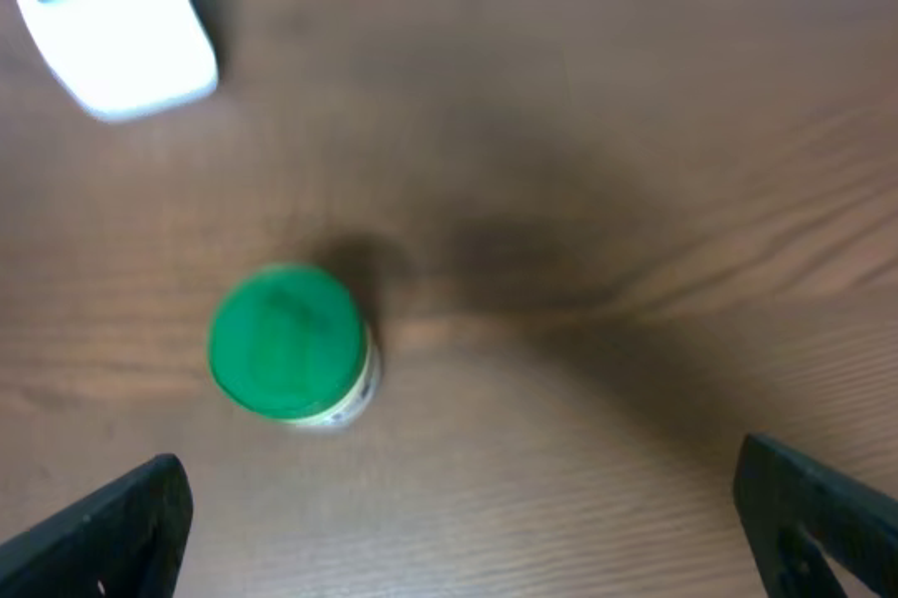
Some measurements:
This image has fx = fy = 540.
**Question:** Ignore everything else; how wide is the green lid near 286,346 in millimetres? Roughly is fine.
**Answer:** 65

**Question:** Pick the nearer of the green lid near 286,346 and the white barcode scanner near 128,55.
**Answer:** green lid

